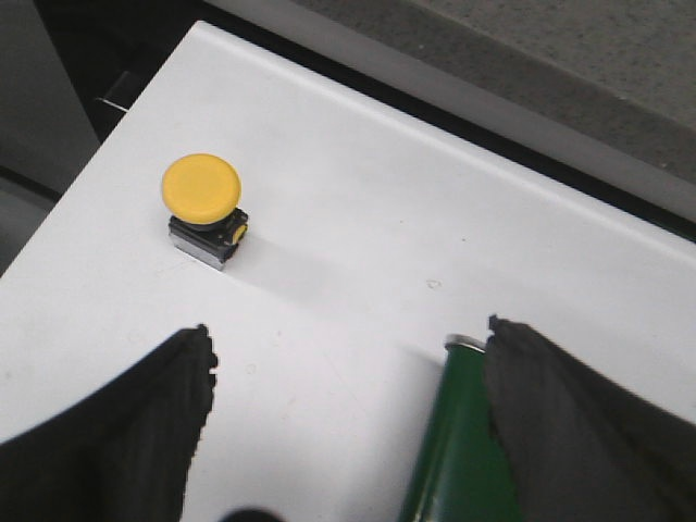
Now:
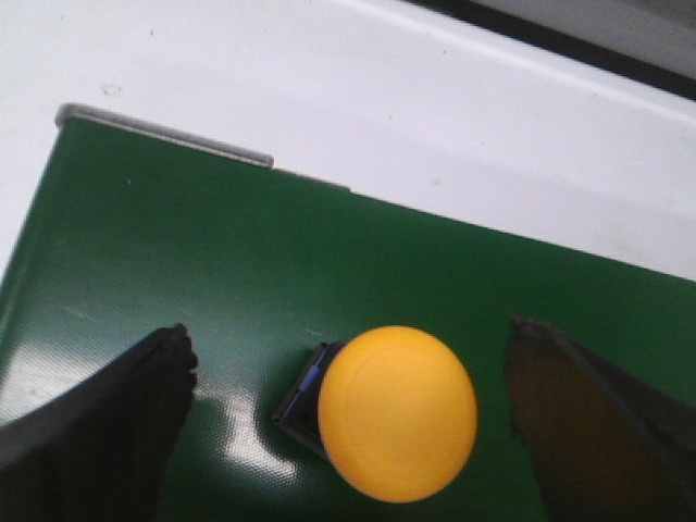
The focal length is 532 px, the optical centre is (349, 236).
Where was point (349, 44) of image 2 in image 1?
[622, 262]
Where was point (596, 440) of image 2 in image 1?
on the gripper
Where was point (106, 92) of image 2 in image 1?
[433, 285]
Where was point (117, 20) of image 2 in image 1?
[445, 225]
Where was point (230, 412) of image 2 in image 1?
out of view
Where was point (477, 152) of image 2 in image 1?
out of view
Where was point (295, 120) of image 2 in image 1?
[575, 327]
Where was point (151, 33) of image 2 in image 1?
[467, 237]
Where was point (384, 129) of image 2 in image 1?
[650, 347]
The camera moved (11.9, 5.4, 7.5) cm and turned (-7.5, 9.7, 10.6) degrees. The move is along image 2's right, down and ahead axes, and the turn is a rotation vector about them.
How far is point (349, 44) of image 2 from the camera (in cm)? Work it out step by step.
Same point in image 1: (622, 262)
Lens distortion: small
Corrected for the turn = (622, 262) rotated by (7.5, -9.7, -10.6) degrees = (512, 153)
Shift in x = 512 - 349 = 163 px
Pixels from centre = 512 - 349 = 163 px
Depth = (focal length * move right - pixels from centre * move ahead) / shift = (532 * 11.9 - 163 * 7.5) / 163 = (6330.8 - 1222.5) / 163 = 5108.3 / 163 = 31.3 cm
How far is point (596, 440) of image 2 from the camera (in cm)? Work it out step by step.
Same point in image 1: it moves with the camera, so can't triangulate
Depth: about 8.2 cm
